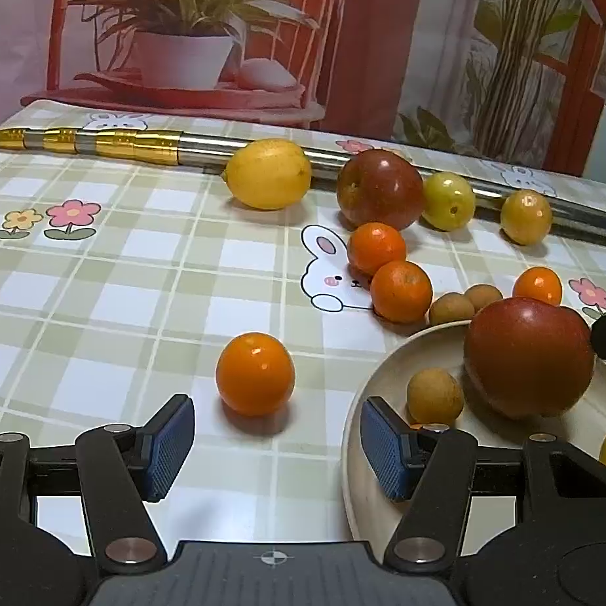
Query: How is the lemon positioned relative to the camera? Give its x, y, z in m, where the axes are x right, y up, z backward.
Result: (-0.004, 0.080, -0.339)
